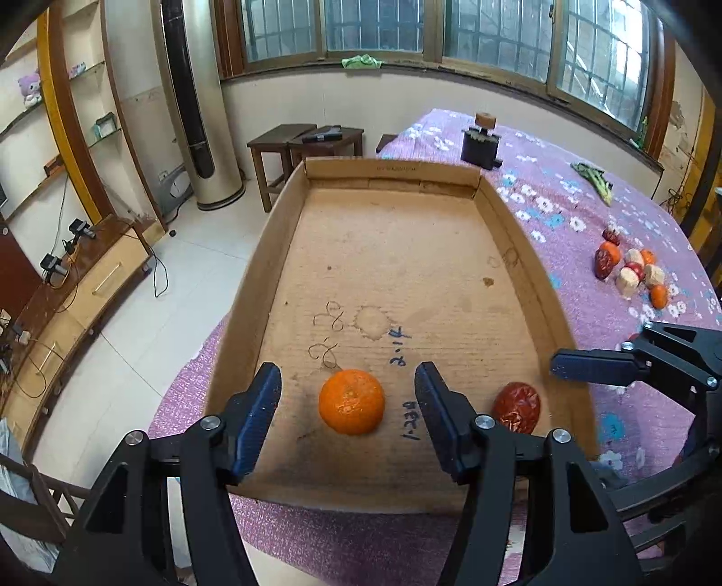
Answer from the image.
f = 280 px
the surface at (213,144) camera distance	141 cm
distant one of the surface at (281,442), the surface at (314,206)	the surface at (314,206)
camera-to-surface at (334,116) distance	134 cm
